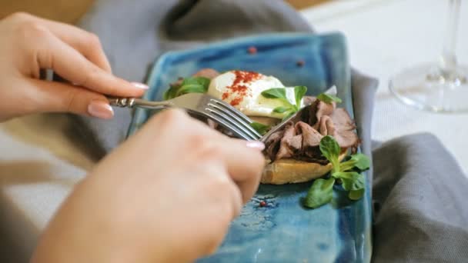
Side to side, the width of the sandwich located at (274, 108) is about 7 cm.
From the lens, the sliced roast beef located at (312, 133) is about 57 cm away.
The z-distance from the camera to the sandwich located at (274, 108) is 61 cm.
